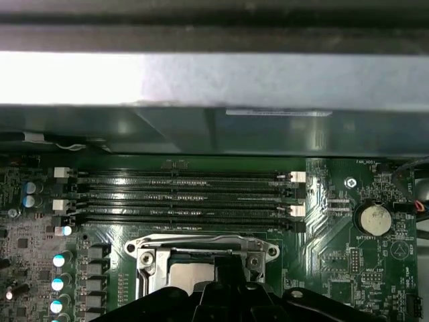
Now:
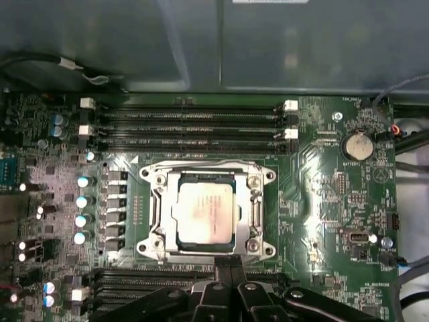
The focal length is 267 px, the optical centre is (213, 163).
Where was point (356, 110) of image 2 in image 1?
[372, 175]
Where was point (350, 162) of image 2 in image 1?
[364, 235]
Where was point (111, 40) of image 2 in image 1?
[79, 126]
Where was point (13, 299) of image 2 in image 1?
out of view
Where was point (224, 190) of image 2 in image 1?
hidden
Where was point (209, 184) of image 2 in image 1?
[203, 264]
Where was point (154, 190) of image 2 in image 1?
[140, 269]
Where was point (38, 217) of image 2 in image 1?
[9, 298]
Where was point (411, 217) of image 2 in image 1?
out of view
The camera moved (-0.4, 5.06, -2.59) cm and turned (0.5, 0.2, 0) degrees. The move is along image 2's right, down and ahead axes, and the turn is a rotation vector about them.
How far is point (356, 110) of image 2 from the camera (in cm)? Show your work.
In image 1: (372, 175)
Lens distortion: small
With the camera's turn undone = (372, 175) rotated by (-0.5, -0.2, 0) degrees = (371, 177)
Disparity in y = 177 - 110 = 67 px
Pixels from centre = 177 - 163 = 14 px
Depth = (focal length × move down - pixels from centre × move ahead) / disparity = (267 × 5.06 - 14 × (-2.59)) / 67 = (1351.02 - (-36.26)) / 67 = 1387.28 / 67 = 20.7 cm
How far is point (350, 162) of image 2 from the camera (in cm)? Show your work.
In image 1: (364, 235)
Lens distortion: small
With the camera's turn undone = (364, 235) rotated by (-0.5, -0.2, 0) degrees = (363, 237)
Disparity in y = 237 - 162 = 75 px
Pixels from centre = 237 - 163 = 74 px
Depth = (focal length × move down - pixels from centre × move ahead) / disparity = (267 × 5.06 - 74 × (-2.59)) / 75 = (1351.02 - (-191.66)) / 75 = 1542.68 / 75 = 20.6 cm
